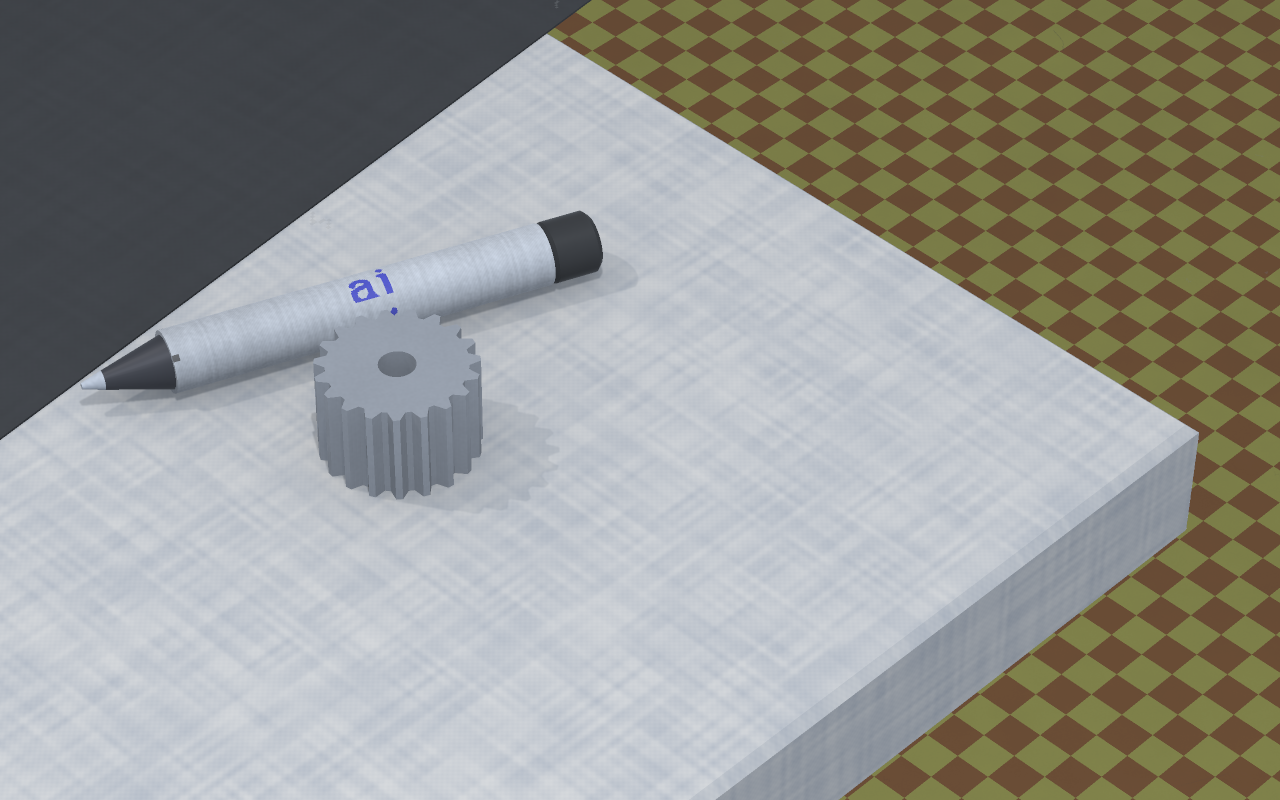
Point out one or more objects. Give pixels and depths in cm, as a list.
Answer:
- gear (398, 403): 74.4 cm

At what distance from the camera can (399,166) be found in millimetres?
826

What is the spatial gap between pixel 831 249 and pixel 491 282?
70 mm

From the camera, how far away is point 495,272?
0.787m

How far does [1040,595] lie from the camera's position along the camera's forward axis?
29.76 inches

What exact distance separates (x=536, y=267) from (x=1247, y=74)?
1.376m

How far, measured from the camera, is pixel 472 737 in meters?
0.709

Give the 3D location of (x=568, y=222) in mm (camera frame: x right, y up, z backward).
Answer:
(-14, 34, -794)

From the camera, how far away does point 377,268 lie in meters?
0.784

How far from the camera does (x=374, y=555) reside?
2.437ft

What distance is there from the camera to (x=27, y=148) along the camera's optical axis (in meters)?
0.829

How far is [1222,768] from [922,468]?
1.023 meters

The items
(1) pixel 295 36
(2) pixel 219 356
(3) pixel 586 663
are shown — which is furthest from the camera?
(1) pixel 295 36

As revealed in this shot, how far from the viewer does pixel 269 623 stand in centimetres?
73.0

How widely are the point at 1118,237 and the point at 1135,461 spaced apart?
1.267 m

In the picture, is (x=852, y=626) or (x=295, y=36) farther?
(x=295, y=36)

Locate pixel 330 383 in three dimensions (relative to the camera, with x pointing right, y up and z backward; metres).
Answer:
(-0.057, 0.003, -0.748)
